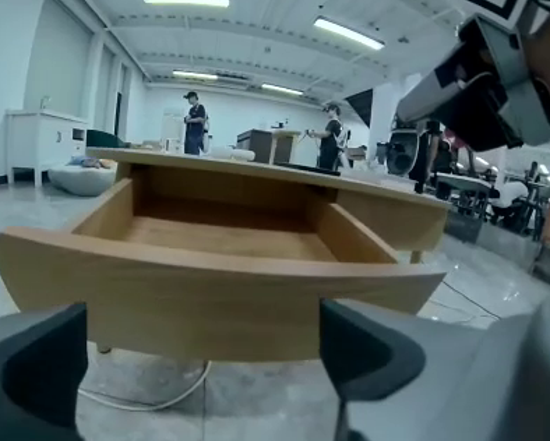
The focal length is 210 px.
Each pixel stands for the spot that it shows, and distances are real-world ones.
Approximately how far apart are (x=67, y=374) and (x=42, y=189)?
2274 millimetres

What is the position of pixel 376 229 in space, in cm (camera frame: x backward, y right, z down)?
(-44.5, 21.0, 2.0)

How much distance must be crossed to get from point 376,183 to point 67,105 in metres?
3.971

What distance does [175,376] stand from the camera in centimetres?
36.1

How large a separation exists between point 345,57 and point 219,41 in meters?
2.508

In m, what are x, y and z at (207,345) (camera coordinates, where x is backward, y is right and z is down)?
(-0.142, -0.045, 0.095)

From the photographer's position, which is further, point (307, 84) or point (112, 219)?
point (307, 84)

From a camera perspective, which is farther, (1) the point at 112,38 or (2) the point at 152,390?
(1) the point at 112,38

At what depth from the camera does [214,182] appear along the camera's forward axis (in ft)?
1.298

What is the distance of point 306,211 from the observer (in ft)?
1.408

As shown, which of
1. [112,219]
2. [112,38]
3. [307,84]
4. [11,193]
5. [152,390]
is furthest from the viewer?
[307,84]

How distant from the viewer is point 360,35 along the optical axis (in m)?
2.504

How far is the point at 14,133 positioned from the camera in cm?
89.8

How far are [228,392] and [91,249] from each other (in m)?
0.442

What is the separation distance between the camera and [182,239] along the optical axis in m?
0.266

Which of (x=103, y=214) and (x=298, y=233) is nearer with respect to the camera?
(x=103, y=214)

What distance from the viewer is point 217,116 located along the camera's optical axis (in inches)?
207.10

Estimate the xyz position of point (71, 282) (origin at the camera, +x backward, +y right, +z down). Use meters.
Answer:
(-0.093, -0.126, 0.045)

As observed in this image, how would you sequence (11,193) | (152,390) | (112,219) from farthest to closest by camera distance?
1. (11,193)
2. (152,390)
3. (112,219)

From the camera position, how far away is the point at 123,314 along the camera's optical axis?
11.3cm

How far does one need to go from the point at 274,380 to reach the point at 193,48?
5416mm

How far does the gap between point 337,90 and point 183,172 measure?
6252 mm

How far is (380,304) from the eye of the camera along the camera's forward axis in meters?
0.170
